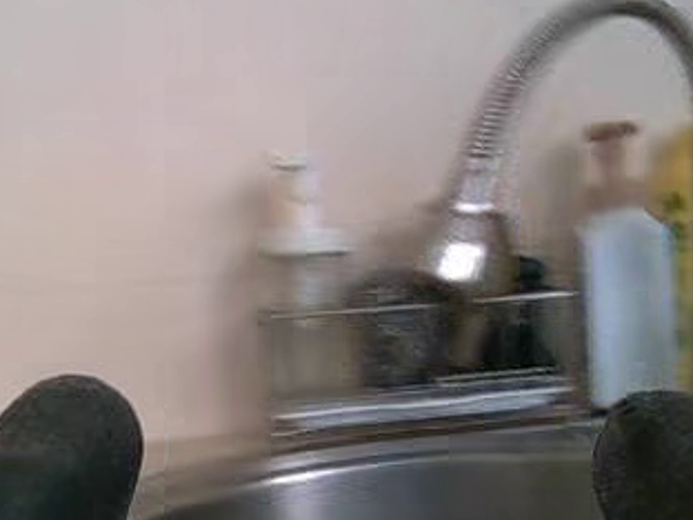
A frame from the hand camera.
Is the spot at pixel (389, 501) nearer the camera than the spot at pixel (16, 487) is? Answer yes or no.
No

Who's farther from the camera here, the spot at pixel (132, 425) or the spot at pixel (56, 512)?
The spot at pixel (132, 425)

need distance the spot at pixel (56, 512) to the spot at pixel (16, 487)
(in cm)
0.4cm

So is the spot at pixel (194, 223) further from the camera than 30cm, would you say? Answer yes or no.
Yes

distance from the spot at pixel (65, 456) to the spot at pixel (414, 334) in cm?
51.2cm

